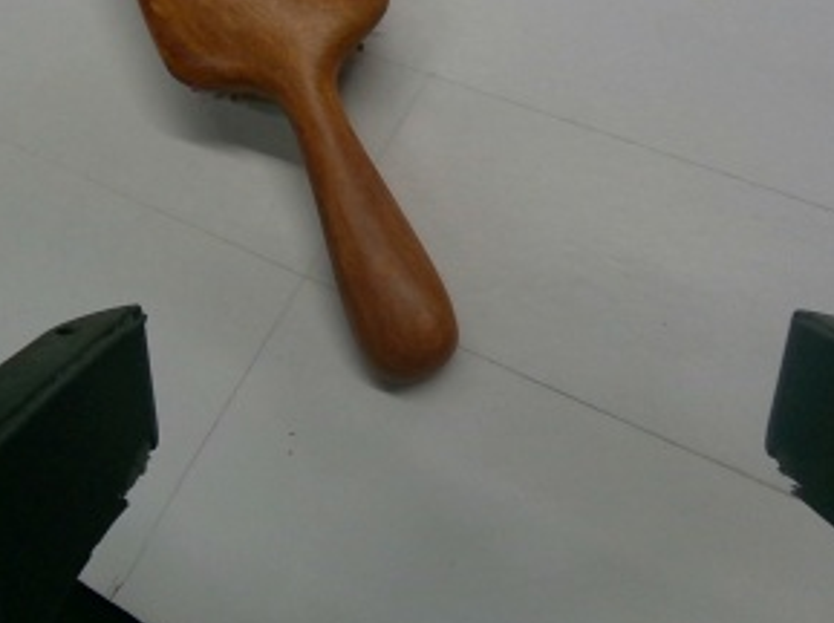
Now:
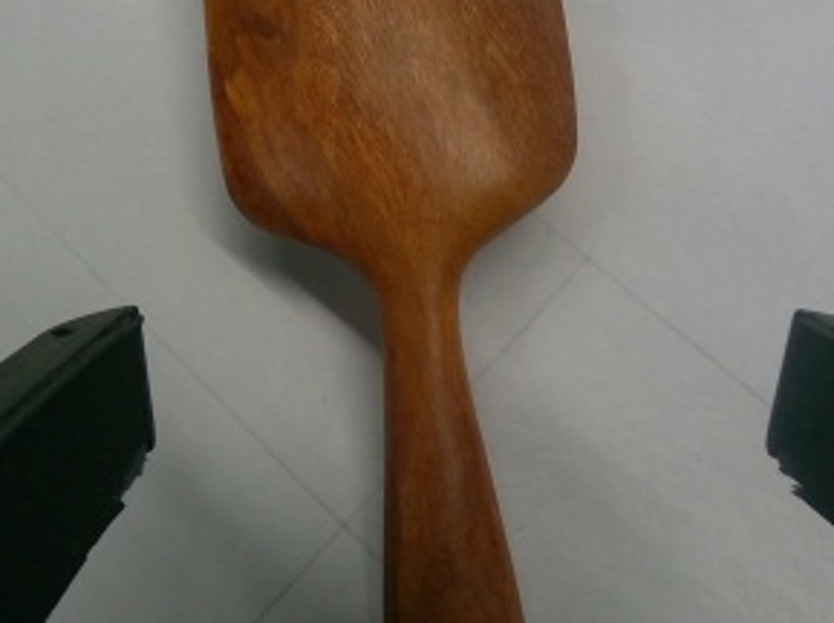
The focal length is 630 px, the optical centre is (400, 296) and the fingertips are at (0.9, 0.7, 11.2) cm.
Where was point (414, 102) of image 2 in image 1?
out of view
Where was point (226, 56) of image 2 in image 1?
out of view
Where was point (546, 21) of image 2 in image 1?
out of view
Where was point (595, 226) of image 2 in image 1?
[430, 55]
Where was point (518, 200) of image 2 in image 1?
[358, 21]
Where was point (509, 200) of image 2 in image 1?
[352, 20]
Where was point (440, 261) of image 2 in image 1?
[314, 62]
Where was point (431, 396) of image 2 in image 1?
[331, 142]
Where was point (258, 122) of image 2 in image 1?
[177, 16]
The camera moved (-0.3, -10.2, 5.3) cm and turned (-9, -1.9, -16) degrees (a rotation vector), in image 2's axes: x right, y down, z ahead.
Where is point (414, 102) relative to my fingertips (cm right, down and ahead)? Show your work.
In image 1: out of view, so can't triangulate
Depth ≈ 13.6 cm
Right of the camera = (x - centre x) * depth / focal length = (414 - 400) * 13.6 / 630 = 0.3 cm
Down from the camera = (y - centre y) * depth / focal length = (102 - 296) * 13.6 / 630 = -4.2 cm
Offset = (right, down, depth) - fingertips = (0.3, -4.2, 13.6) - (0.9, 0.7, 11.2) = (-0.6, -4.9, 2.4) cm
If I closed now, would that point be between the fingertips? no
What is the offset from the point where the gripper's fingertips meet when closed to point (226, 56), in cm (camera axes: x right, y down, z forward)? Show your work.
In image 1: out of view, so can't triangulate
Depth ≈ 14.2 cm
Right of the camera = (x - centre x) * depth / focal length = (226 - 400) * 14.2 / 630 = -3.9 cm
Down from the camera = (y - centre y) * depth / focal length = (56 - 296) * 14.2 / 630 = -5.4 cm
Offset = (right, down, depth) - fingertips = (-3.9, -5.4, 14.2) - (0.9, 0.7, 11.2) = (-4.8, -6.1, 3.0) cm
If I closed now, would that point be between the fingertips? no
